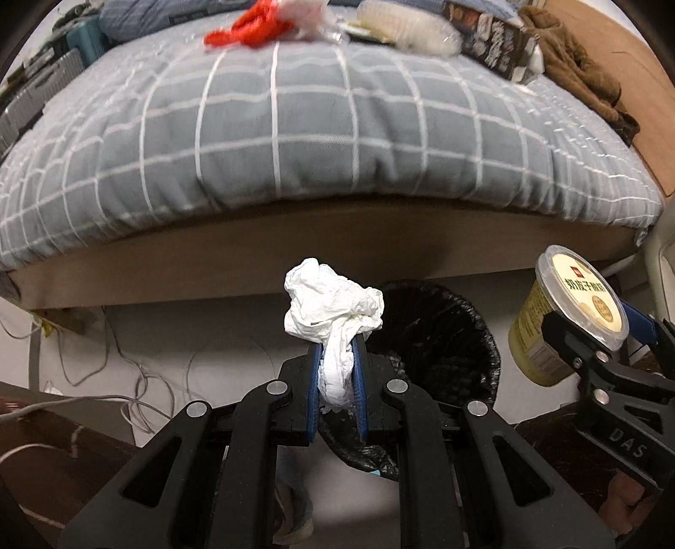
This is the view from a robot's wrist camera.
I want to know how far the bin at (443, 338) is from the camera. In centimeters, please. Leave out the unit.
40.7
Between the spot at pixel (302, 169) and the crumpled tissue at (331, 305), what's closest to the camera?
crumpled tissue at (331, 305)
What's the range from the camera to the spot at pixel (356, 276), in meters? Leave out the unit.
0.341
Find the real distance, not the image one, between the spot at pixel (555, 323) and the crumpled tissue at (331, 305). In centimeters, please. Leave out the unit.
11.8
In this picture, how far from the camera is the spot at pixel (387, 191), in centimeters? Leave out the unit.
17.6
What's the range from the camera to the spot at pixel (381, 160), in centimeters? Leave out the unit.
15.0
